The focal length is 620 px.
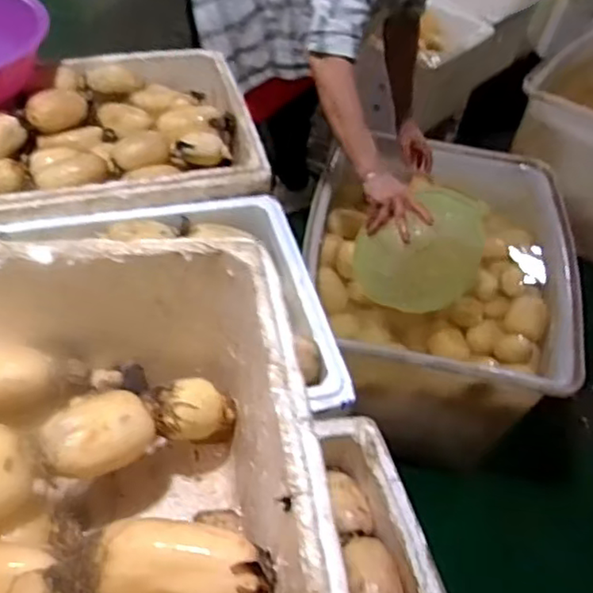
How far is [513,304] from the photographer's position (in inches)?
52.95

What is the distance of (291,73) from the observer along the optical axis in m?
1.373

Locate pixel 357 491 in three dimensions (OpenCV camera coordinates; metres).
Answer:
(0.078, 0.250, 0.786)

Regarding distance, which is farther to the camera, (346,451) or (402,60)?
(402,60)

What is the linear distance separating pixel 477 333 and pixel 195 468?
0.779m

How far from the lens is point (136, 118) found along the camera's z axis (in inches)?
47.88

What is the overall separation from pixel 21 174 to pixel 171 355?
0.596 meters

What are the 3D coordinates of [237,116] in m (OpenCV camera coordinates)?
(-0.111, -0.327, 1.172)

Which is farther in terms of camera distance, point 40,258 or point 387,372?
point 387,372

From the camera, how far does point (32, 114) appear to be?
1121 mm

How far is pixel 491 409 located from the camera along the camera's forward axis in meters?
1.306

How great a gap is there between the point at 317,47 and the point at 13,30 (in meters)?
0.579

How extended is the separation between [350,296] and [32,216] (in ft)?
2.290

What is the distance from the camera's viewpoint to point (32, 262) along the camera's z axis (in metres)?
0.570

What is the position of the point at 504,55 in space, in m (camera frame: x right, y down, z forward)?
(0.601, -0.699, 1.979)

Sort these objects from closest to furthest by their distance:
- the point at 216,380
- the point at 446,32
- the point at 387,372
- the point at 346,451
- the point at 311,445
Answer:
the point at 311,445, the point at 216,380, the point at 346,451, the point at 387,372, the point at 446,32

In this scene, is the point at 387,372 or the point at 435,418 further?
the point at 435,418

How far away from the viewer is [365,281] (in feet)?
4.073

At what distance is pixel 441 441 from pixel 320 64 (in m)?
0.836

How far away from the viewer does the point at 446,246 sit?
3.835 ft

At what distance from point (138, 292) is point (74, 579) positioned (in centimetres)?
27.2

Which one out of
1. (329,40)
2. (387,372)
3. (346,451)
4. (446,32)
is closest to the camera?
(346,451)

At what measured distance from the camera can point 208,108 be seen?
1209 millimetres
